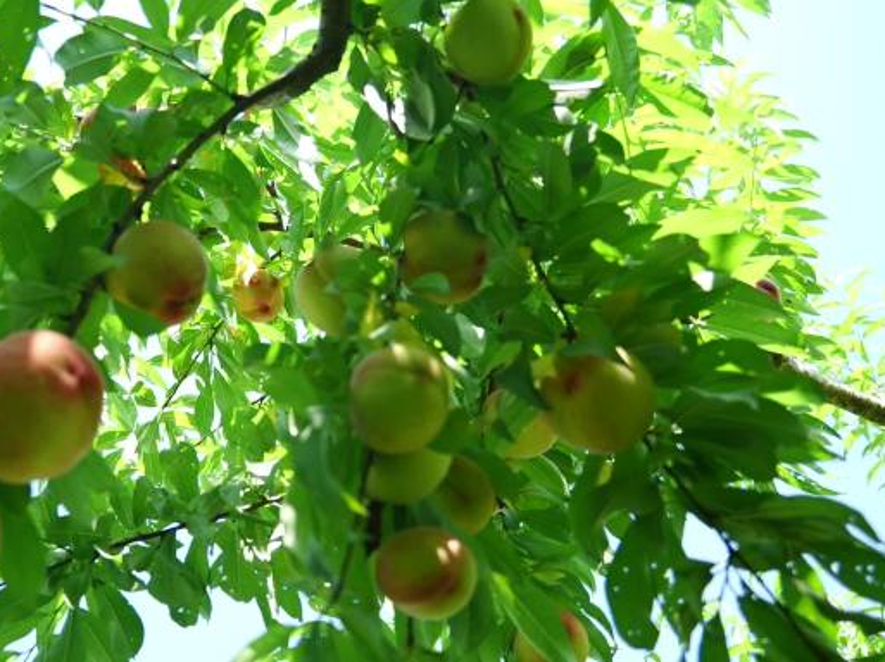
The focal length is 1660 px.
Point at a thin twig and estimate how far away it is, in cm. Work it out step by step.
Position in the image: (533, 252)
Opposite edges: (490, 156), (573, 338)
Apparent size = √((573 − 490)² + (338 − 156)²) = 200 px
Real size ≈ 9.9 cm
Depth = focal length × real size / apparent size = 1660 × 9.9 / 200 = 82.2 cm
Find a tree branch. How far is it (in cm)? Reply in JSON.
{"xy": [119, 549], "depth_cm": 107.4}
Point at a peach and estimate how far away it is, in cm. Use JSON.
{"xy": [28, 407], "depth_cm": 68.2}
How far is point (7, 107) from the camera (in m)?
0.862
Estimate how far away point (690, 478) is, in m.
0.774
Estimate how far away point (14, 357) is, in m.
0.689
